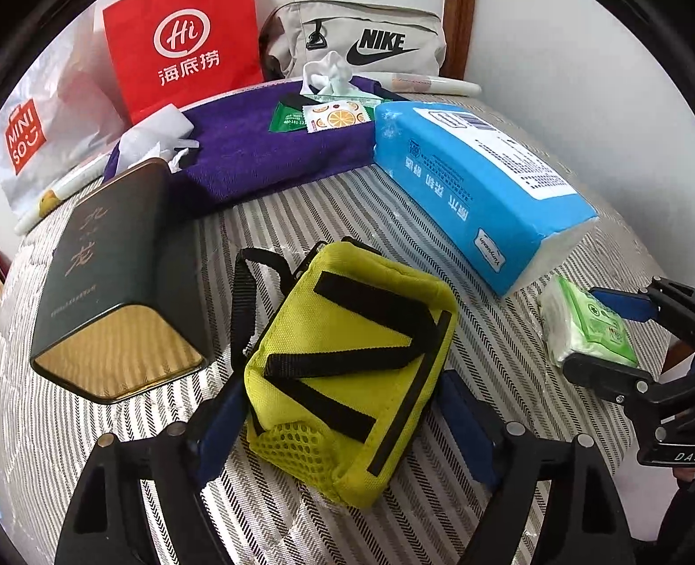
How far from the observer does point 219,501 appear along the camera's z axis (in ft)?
0.26

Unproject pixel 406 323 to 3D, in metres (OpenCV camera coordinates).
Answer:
(0.023, 0.015, 0.102)

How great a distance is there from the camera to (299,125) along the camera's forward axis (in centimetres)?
25.0

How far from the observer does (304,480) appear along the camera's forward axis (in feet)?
0.27

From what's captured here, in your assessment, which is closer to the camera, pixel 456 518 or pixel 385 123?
pixel 456 518

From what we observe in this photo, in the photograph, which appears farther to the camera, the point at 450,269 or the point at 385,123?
the point at 385,123

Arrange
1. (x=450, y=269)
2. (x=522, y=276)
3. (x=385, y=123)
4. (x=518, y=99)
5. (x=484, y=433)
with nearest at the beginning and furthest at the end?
(x=484, y=433)
(x=522, y=276)
(x=450, y=269)
(x=385, y=123)
(x=518, y=99)

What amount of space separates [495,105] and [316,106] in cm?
54.1

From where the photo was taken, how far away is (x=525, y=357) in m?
0.12

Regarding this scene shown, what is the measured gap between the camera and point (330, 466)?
0.08 metres

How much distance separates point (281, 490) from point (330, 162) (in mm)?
212

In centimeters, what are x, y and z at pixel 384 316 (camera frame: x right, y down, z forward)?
(1.4, 1.3, 10.2)

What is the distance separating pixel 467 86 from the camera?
1.330 ft

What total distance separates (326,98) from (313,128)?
0.177 feet

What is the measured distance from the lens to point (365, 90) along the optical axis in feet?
0.99

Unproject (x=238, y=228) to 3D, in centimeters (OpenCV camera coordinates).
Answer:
(-7.3, -3.7, 17.3)

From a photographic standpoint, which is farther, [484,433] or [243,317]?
[243,317]

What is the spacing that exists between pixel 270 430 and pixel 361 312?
0.06 m

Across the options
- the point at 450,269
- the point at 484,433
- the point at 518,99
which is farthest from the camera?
the point at 518,99

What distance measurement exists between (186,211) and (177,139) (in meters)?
0.15

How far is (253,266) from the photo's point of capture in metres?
0.15

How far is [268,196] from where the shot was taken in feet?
0.63

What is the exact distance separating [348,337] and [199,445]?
0.06 m
